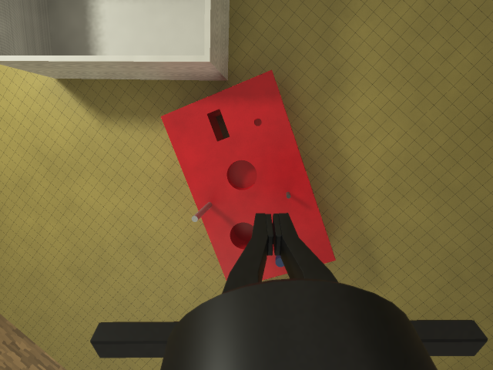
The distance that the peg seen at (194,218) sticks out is 51mm.
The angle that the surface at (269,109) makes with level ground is 0 deg.
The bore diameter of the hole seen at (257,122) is 8mm.
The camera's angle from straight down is 13 deg.
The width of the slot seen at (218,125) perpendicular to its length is 14mm.
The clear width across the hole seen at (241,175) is 32mm.
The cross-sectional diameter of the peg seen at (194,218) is 6mm.
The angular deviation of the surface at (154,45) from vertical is 90 deg.
